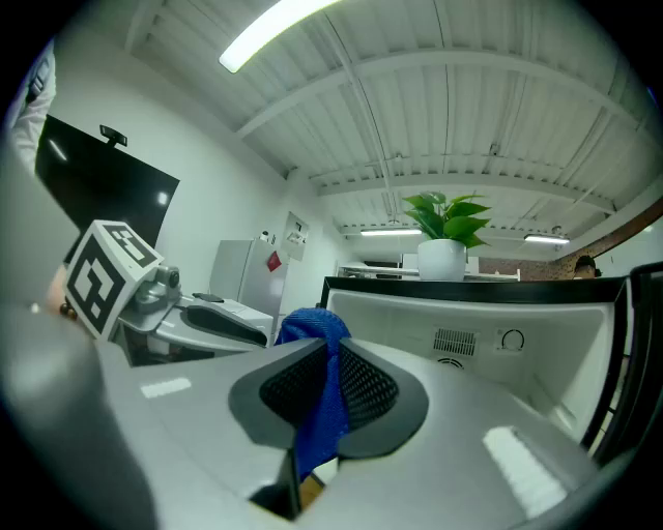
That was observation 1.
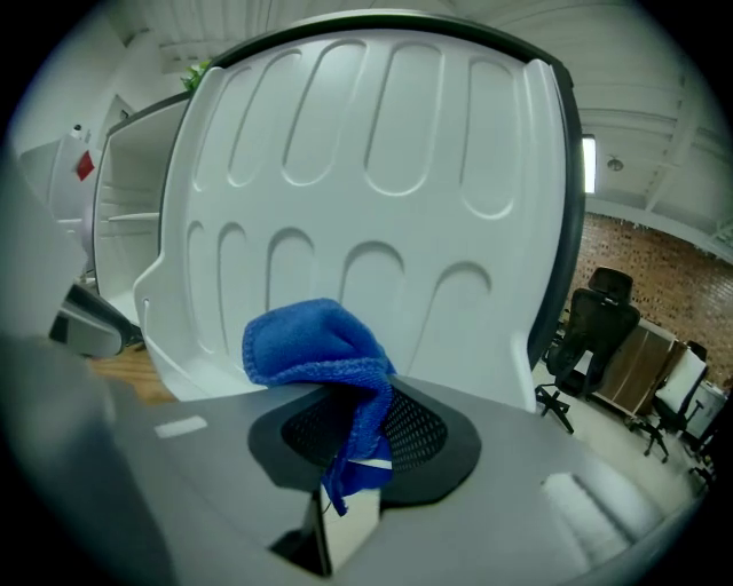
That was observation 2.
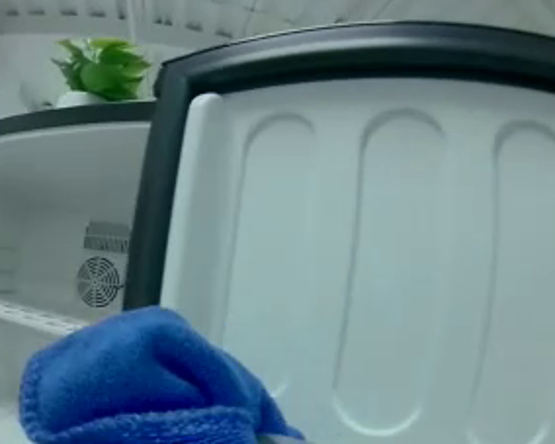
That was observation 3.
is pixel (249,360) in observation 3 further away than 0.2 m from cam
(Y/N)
N
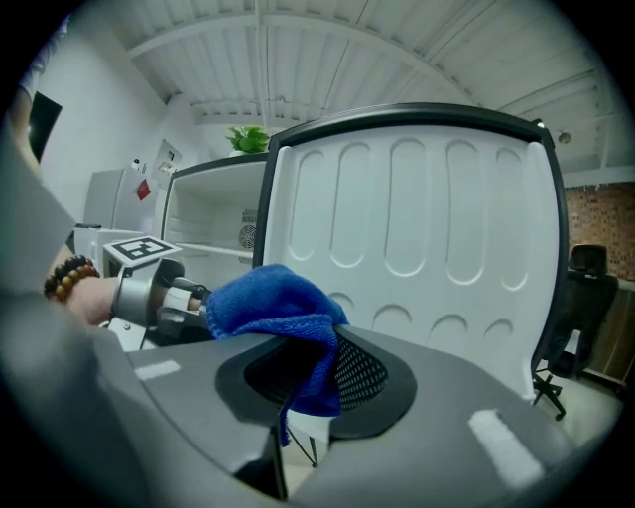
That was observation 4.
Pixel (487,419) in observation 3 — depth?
around 0.10 m
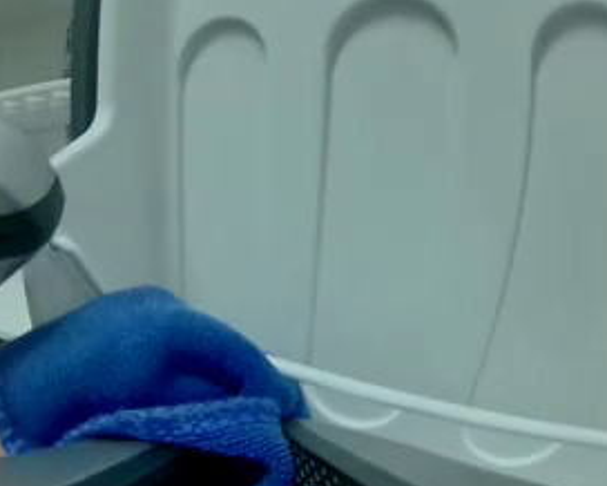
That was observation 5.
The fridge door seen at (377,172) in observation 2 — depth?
around 0.09 m
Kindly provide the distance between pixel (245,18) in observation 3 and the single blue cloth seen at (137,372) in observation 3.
around 2.48 m
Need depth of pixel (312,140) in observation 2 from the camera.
around 0.09 m
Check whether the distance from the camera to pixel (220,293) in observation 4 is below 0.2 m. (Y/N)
Y
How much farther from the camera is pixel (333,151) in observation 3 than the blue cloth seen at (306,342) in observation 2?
0.06 m
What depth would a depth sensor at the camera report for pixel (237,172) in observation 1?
around 1.47 m
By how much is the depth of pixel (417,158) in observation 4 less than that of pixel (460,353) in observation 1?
0.12 m
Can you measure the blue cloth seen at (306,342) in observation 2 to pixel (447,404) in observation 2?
around 0.08 m
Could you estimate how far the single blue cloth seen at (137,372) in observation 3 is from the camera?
around 0.08 m
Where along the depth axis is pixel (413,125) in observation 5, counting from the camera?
around 0.10 m
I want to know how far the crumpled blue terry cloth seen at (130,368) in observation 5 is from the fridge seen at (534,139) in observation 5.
around 0.13 m
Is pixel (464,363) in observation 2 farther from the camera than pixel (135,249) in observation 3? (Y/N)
N
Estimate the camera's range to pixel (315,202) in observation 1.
around 2.62 m
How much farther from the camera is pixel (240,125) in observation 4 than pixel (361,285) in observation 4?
around 1.56 m
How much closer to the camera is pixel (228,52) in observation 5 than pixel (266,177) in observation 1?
1.71 m
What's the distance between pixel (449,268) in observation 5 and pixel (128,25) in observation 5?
around 0.14 m
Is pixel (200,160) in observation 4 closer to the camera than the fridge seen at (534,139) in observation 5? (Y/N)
N
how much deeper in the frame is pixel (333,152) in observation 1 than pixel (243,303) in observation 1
around 0.73 m
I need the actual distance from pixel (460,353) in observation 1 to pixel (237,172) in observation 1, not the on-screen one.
around 2.20 m
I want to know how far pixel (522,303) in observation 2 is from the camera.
around 0.10 m
